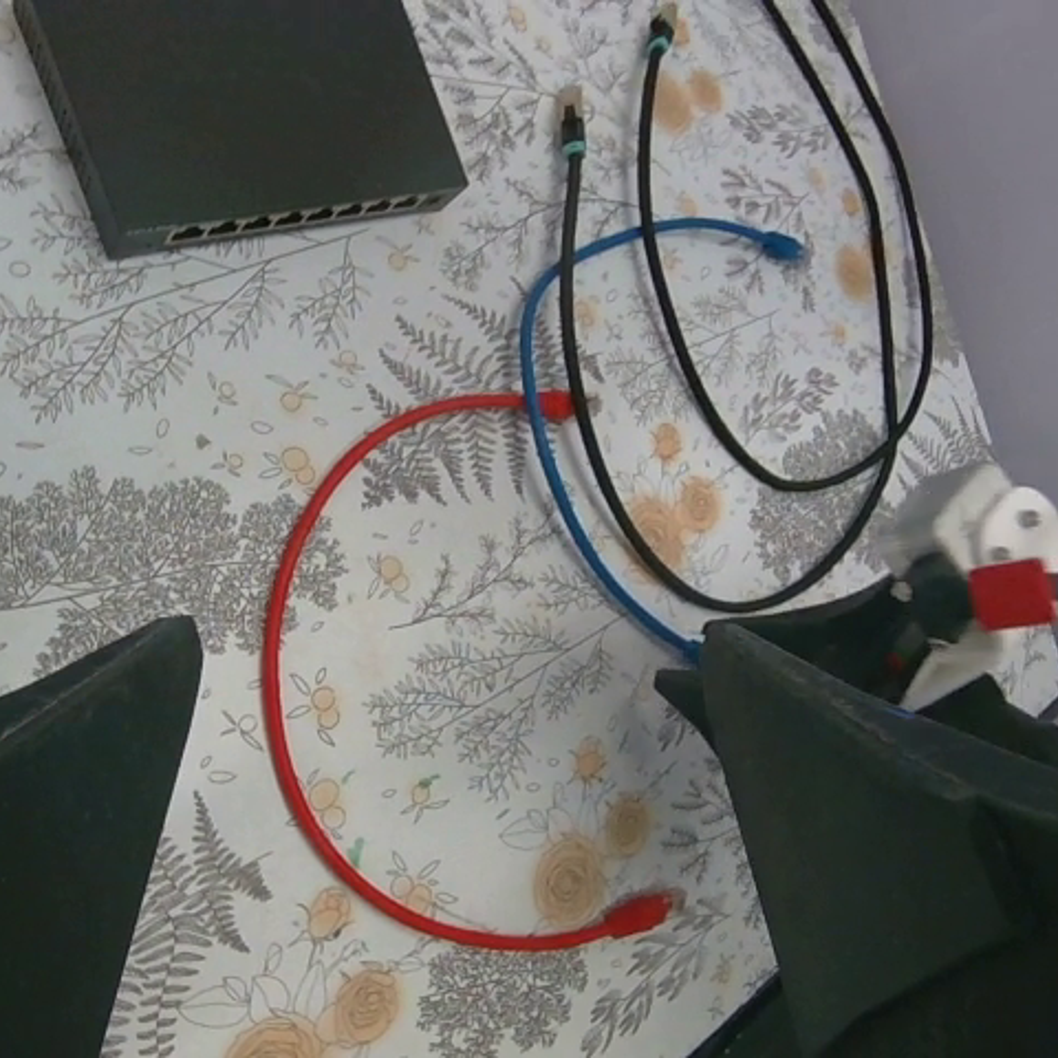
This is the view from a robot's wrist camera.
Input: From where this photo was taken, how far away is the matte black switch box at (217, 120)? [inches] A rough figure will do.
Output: 13 in
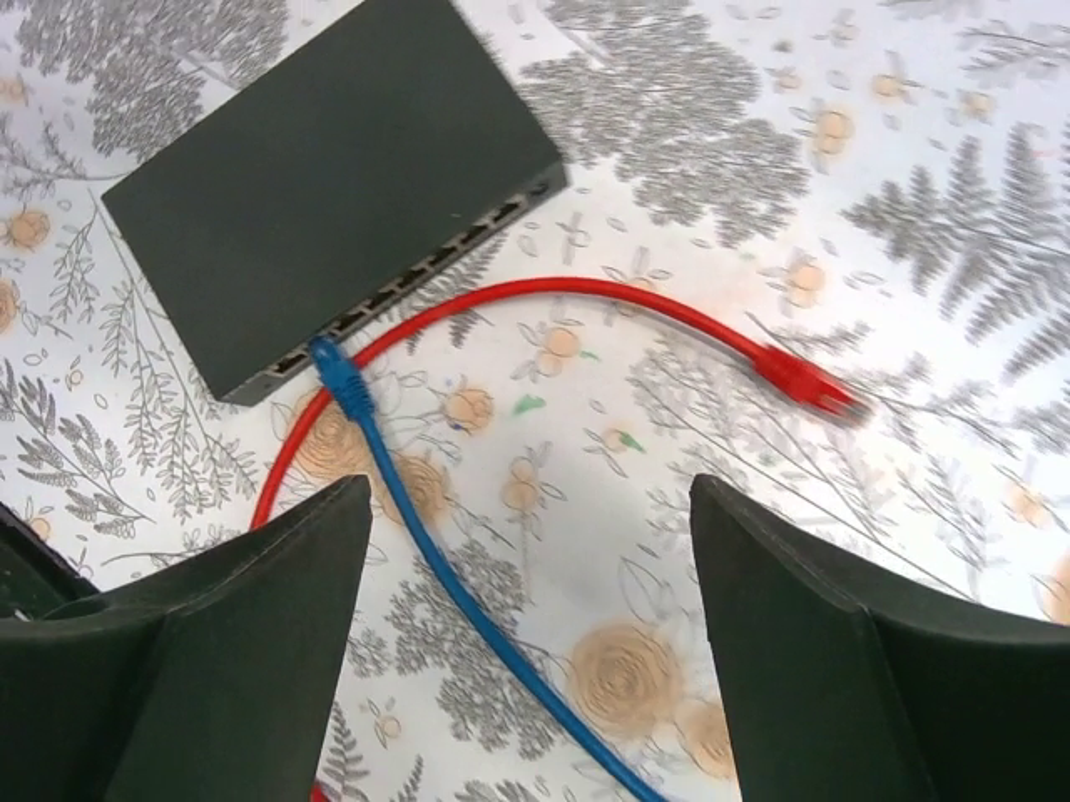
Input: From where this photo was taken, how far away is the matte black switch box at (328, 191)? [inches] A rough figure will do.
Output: 10 in
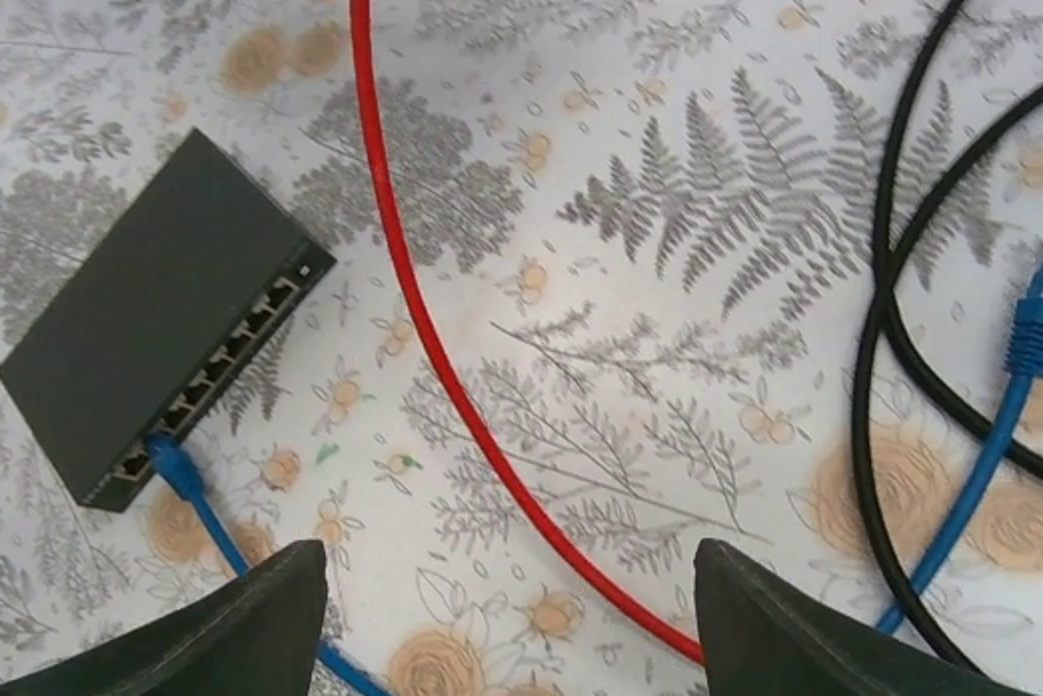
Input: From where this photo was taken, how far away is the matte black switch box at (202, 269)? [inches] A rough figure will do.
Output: 14 in
